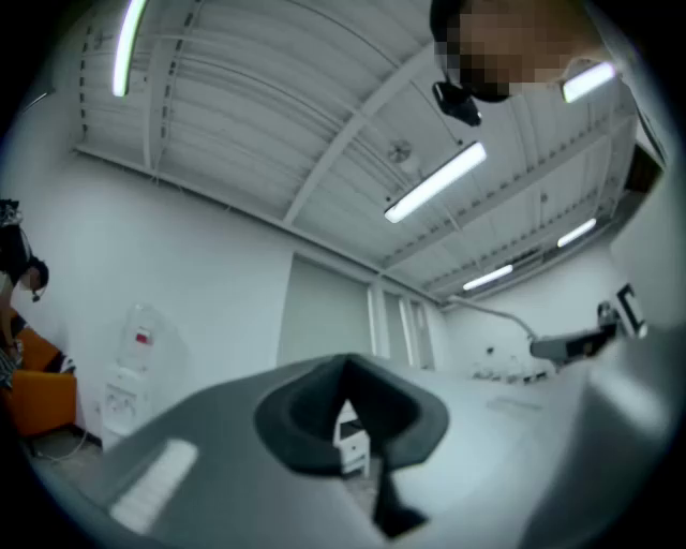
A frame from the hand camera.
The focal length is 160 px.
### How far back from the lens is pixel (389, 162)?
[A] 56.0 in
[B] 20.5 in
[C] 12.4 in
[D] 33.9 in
[A]

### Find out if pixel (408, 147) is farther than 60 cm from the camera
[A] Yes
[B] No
[A]

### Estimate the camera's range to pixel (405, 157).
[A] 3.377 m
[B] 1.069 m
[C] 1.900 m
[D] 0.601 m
[B]

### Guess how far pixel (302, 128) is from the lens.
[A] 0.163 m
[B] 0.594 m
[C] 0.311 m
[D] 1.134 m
[D]

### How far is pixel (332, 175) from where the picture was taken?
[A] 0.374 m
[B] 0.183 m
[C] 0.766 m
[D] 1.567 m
[D]

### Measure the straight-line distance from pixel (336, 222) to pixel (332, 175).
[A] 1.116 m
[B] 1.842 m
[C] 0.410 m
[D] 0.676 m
[D]

